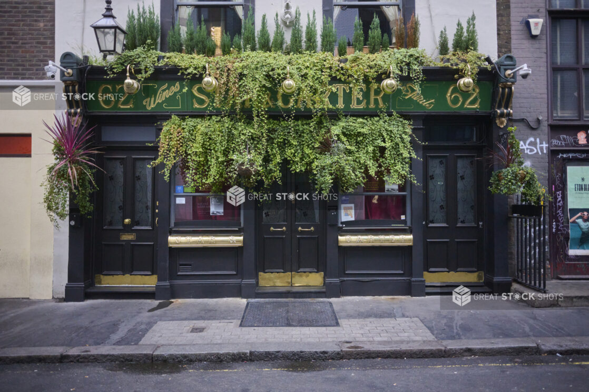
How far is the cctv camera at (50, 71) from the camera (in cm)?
734.4
